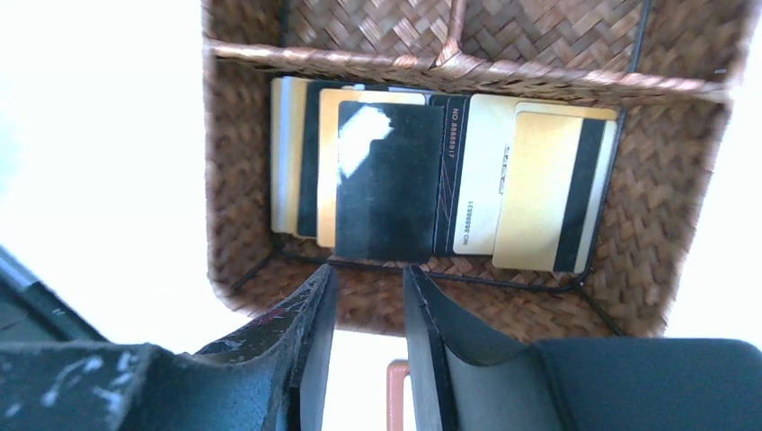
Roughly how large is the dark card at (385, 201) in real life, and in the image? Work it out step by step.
Physical size ≈ 8.5 cm
Edges: (382, 260), (392, 103)
Size in the image = √((392 − 382)² + (260 − 103)²) = 157 px
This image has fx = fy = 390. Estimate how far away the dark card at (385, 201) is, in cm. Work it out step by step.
Depth = focal length × physical size ÷ size in the image = 390 × 8.5 ÷ 157 = 21.1 cm
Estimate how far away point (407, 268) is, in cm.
14.0
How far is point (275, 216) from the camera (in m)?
0.222
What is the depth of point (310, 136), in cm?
20.8
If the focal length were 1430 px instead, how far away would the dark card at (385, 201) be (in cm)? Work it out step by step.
Depth = focal length × physical size ÷ size in the image = 1430 × 8.5 ÷ 157 = 77.4 cm
